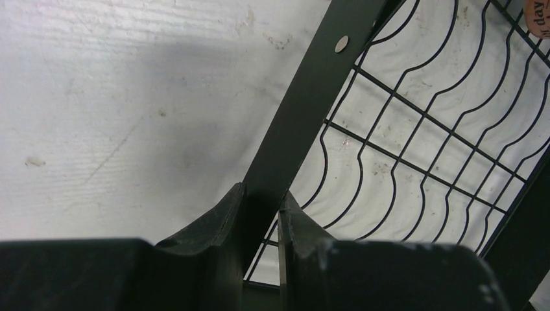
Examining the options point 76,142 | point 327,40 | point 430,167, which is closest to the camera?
point 327,40

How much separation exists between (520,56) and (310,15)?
0.711ft

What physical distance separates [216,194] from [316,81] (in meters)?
0.11

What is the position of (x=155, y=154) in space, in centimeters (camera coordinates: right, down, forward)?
(-7.2, -0.3, 17.1)

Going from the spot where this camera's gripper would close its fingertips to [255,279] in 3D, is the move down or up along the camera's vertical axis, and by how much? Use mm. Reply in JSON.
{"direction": "down", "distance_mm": 81}

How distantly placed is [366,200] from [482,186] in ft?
0.49

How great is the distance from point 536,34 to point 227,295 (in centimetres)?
31.0

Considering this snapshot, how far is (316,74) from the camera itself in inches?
4.88

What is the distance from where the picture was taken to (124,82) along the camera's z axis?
15.3cm

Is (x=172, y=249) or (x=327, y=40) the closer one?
(x=172, y=249)

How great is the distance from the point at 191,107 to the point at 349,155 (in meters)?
0.12

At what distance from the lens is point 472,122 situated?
25.8 cm

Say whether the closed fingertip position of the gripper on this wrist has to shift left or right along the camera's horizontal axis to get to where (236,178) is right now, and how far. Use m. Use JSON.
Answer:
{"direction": "left", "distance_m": 0.020}

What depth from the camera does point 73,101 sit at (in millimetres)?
148

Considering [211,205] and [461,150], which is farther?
[461,150]

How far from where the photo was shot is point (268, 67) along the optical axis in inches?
7.02

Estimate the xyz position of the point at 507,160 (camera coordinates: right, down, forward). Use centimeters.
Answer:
(24.9, 0.1, 29.5)

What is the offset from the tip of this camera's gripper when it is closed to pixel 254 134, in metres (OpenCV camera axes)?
(-0.008, -0.033, 0.040)

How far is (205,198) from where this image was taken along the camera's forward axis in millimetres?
191

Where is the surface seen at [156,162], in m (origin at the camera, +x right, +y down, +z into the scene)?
(-0.072, 0.002, 0.172)

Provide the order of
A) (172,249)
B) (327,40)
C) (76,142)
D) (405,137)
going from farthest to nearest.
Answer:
1. (405,137)
2. (76,142)
3. (327,40)
4. (172,249)

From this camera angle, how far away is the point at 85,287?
3.0 cm

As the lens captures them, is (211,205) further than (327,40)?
Yes

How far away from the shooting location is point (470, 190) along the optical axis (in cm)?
28.8

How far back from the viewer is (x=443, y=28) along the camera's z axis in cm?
21.5

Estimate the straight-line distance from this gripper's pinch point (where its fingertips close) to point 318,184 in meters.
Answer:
0.08
